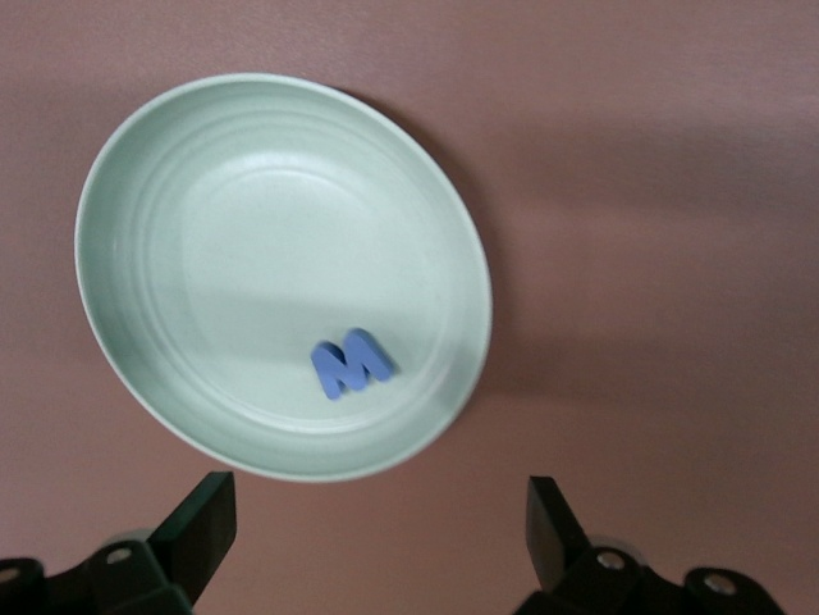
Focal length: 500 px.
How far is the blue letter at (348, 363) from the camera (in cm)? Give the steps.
Actual size ≈ 3.6 cm
Opposite edges: (319, 375), (382, 350)
Apparent size = √((382 - 319)² + (375 - 350)²) = 68 px
Depth = focal length · actual size / apparent size = 500 · 3.6 / 68 = 26.5 cm
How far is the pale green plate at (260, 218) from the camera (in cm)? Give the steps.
Actual size ≈ 19.6 cm
Opposite edges: (126, 120), (439, 434)
Apparent size = √((439 - 126)² + (434 - 120)²) = 443 px
Depth = focal length · actual size / apparent size = 500 · 19.6 / 443 = 22.1 cm
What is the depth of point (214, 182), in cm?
23.5
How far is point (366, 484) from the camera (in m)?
0.297
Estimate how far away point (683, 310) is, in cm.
23.2
